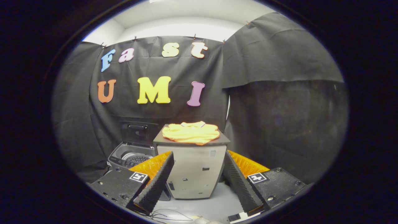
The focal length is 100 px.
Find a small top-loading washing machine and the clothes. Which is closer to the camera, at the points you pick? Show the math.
Small top-loading washing machine: at (132, 155), depth: about 61.8 cm
Clothes: at (191, 133), depth: about 48.5 cm
Depths: 48.5 < 61.8
Closer to the camera: clothes
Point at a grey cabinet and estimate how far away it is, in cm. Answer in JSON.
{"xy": [194, 171], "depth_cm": 46.9}
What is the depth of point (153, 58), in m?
0.829
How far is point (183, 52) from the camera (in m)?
0.896
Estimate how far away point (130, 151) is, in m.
0.636
